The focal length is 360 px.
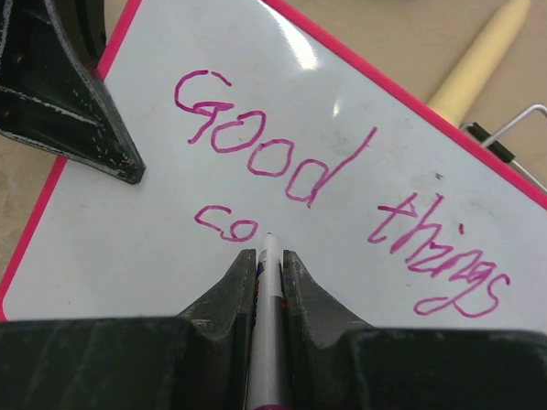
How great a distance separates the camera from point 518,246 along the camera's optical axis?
0.19m

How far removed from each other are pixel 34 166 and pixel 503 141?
44.1cm

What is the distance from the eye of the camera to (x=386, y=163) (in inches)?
7.19

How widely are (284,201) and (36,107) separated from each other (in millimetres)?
137

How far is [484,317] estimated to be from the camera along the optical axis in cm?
19.7

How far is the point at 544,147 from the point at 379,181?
291 mm

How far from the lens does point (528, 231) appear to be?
18.4 cm

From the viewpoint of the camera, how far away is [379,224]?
191 mm

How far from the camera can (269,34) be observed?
175 mm

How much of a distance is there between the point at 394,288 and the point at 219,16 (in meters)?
0.17

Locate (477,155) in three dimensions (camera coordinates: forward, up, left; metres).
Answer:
(0.177, 0.025, -0.101)

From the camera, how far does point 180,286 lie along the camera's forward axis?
210 millimetres

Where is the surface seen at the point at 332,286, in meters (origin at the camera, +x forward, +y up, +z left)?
(0.200, -0.046, -0.033)

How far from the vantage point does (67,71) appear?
179 mm

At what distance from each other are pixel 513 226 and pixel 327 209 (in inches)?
3.79

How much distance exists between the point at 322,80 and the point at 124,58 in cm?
10.2

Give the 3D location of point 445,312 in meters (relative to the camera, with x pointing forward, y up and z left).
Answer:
(0.199, -0.060, -0.096)

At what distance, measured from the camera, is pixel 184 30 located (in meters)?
0.18

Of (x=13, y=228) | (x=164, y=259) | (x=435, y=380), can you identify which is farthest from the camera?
(x=13, y=228)

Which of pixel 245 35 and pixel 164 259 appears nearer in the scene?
pixel 245 35

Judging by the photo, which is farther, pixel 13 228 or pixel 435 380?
pixel 13 228

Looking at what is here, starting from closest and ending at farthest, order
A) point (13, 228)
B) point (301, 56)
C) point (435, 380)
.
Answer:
point (435, 380) → point (301, 56) → point (13, 228)

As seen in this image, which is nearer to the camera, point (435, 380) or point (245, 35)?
point (435, 380)
